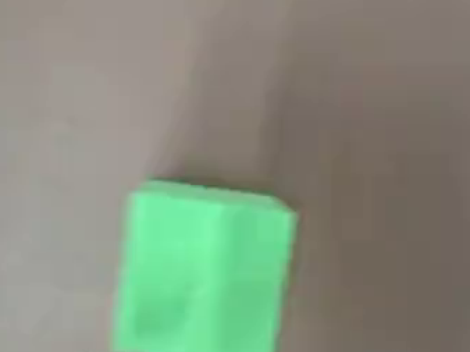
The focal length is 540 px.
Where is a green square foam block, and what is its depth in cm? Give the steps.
Position in the image: (207, 251)
Edge pixels: (121, 264), (285, 282)
Size in the image = √((285 − 121)² + (282 − 264)²) = 165 px
Actual size ≈ 6.1 cm
Depth = focal length × actual size / size in the image = 540 × 6.1 / 165 = 20.0 cm
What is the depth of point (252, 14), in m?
0.252
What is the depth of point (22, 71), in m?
0.240
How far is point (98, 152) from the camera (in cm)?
24.9
